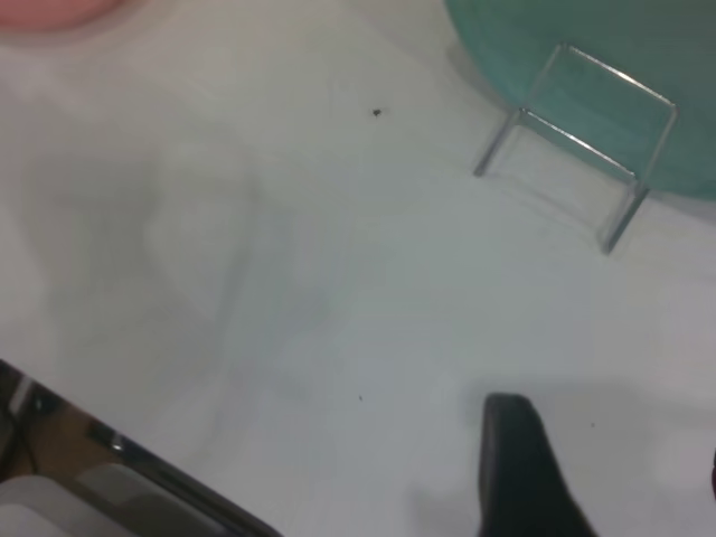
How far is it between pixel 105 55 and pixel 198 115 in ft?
0.27

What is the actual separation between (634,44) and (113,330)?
330mm

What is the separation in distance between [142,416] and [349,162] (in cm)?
19.5

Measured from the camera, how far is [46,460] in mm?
1378

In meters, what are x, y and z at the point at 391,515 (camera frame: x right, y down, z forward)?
(0.021, 0.131, 0.371)

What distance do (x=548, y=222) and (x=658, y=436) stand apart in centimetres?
12.8

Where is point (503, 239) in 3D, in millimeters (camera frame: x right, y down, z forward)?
(87, -20, 392)

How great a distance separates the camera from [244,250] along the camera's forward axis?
1.356 feet

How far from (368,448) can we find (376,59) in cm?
23.6

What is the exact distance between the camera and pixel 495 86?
393 mm

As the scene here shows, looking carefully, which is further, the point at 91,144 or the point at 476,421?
the point at 91,144

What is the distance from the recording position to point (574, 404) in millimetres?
369

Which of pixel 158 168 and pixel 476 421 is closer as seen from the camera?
pixel 476 421

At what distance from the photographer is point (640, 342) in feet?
1.21

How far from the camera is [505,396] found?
1.219ft

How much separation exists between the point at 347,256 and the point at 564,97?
0.15 m

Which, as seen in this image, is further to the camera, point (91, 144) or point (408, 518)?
point (91, 144)

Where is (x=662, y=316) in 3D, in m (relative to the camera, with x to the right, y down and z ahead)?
(0.168, 0.023, 0.371)

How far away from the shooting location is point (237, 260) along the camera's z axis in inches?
16.25

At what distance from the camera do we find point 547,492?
92 mm

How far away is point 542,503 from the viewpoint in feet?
0.29
